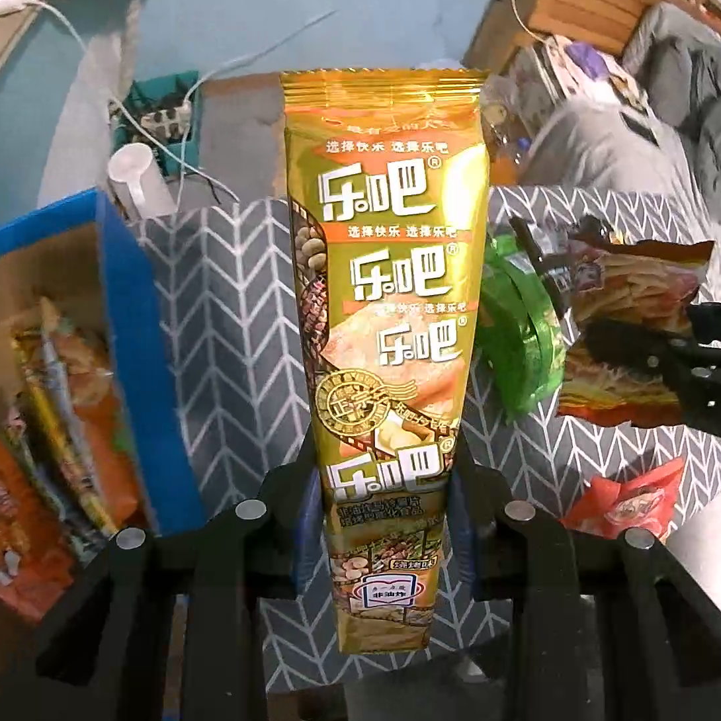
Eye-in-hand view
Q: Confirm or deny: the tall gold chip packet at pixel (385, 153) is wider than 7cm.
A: no
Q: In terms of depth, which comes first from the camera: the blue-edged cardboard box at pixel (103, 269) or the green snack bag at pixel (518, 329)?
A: the blue-edged cardboard box
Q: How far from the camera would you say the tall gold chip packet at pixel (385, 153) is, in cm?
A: 7.2cm
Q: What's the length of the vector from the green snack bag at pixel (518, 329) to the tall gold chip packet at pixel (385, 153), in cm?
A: 22.9cm
